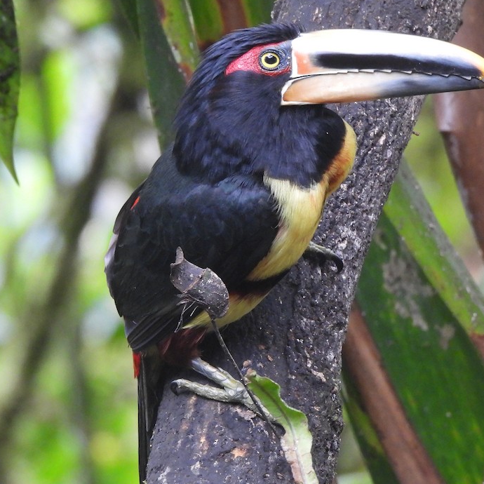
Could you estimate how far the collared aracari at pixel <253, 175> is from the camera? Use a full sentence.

The distance from the camera to the collared aracari at pixel <253, 175> is 27.0 inches.

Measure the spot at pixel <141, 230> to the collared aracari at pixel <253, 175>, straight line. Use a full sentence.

A string stretched from the spot at pixel <141, 230> to the collared aracari at pixel <253, 175> would measure 2.8 inches.

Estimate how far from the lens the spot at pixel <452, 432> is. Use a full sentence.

The estimated depth of the spot at pixel <452, 432> from the camera is 29.3 inches.

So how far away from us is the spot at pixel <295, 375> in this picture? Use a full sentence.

The depth of the spot at pixel <295, 375> is 25.2 inches.

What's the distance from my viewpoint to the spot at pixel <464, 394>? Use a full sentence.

The range from the camera to the spot at pixel <464, 394> is 29.4 inches.

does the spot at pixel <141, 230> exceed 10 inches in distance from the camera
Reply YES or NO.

YES

